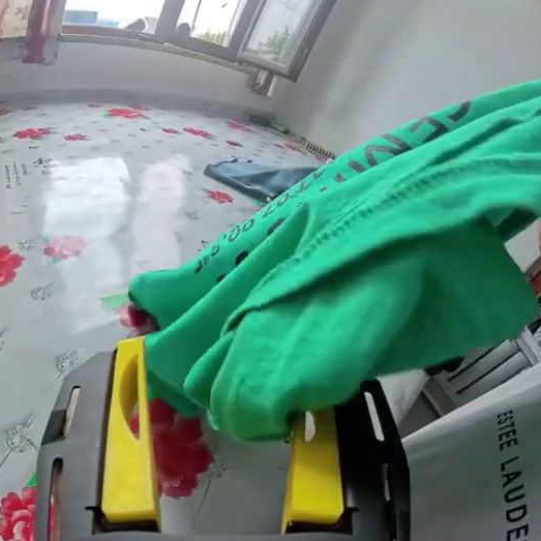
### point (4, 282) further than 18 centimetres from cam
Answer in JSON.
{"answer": true}

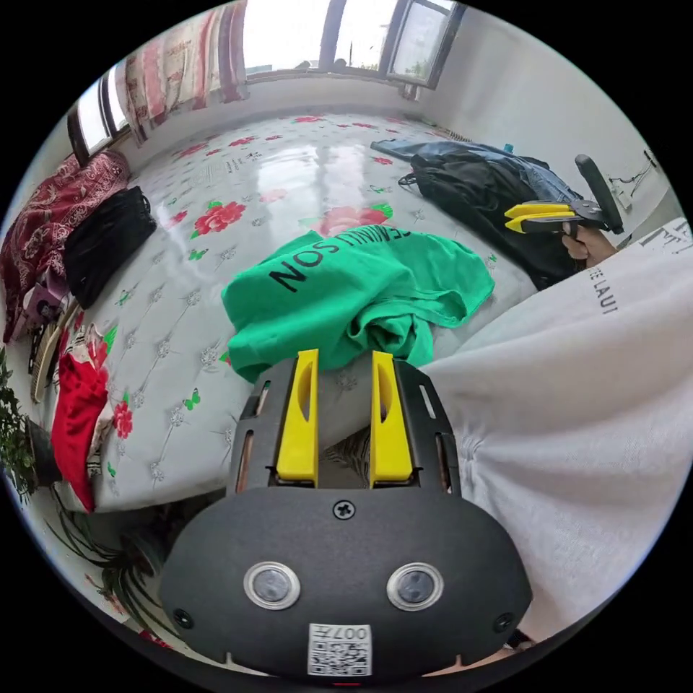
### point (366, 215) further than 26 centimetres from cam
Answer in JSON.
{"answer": true}

